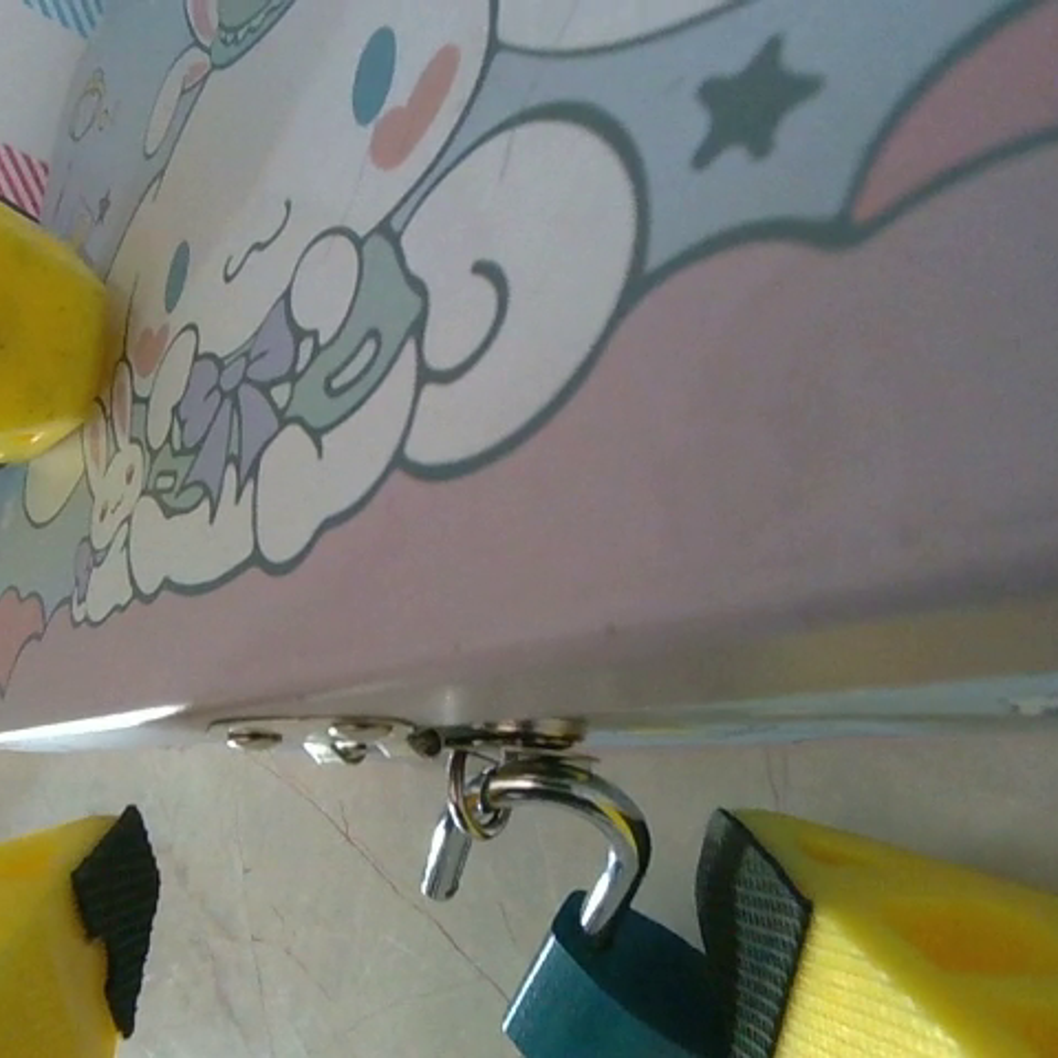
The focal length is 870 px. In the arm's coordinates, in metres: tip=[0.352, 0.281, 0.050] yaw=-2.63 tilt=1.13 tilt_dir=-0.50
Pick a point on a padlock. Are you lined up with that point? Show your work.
Padlock: at (618, 986)
Going straight down, the gripper lands at: (638, 867)
Gap right in the image ≈ 0.014 m, ignoring height (the point only appears left of the landing spot because of the viewpoint)
Gap up in the image ≈ -0.012 m
Image right, in the arm's axes = (cos(yaw), sin(yaw)) = (cos(-2.63), sin(-2.63)) = (-0.872, -0.490)
Image up, in the arm's axes = (-sin(yaw), cos(yaw)) = (0.490, -0.872)
Move = gap right * image right + gap up * image up = 0.014 * (-0.872, -0.490) + (-0.012) * (0.490, -0.872) = (-0.018, 0.004) m
Target = tip + move = (0.352, 0.281) + (-0.018, 0.004) = (0.334, 0.285) m
Distance to move = sqrt((-0.018)^2 + 0.004^2) = 0.018 m
Lined up (within 0.02 m)? 0.018 < 0.02, so yes
